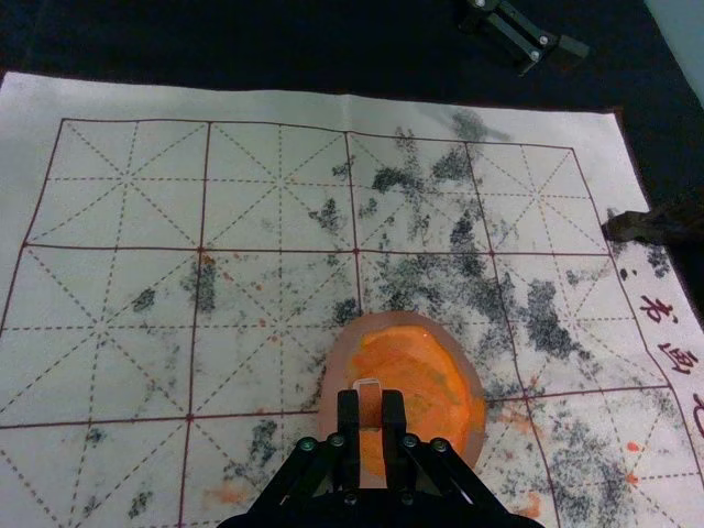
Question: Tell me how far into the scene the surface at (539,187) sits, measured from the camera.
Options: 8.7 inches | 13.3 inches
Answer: 13.3 inches

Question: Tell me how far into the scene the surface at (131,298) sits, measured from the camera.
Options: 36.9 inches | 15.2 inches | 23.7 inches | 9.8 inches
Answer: 9.8 inches

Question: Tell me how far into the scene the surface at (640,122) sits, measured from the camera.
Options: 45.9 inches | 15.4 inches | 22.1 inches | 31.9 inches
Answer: 15.4 inches

